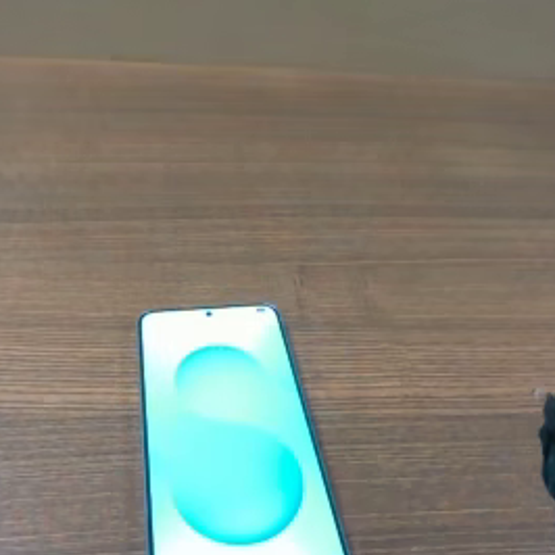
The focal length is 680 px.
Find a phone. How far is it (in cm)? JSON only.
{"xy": [240, 503], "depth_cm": 25.0}
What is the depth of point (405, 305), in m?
0.363
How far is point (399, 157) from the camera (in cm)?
49.7
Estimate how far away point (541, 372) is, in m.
0.330
